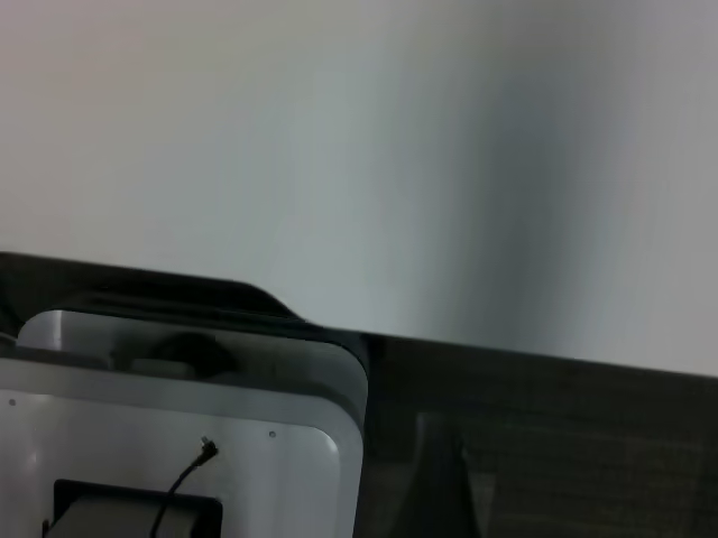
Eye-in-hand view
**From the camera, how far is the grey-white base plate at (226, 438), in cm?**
Estimated at 78.4 centimetres.

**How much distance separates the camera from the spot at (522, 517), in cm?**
Maybe 144.3 centimetres.

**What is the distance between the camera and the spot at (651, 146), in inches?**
Depth: 16.7 inches.

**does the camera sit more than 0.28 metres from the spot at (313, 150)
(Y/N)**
Y

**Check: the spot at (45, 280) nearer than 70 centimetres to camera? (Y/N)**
N

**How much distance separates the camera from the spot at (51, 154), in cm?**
It's 44.5 centimetres away.

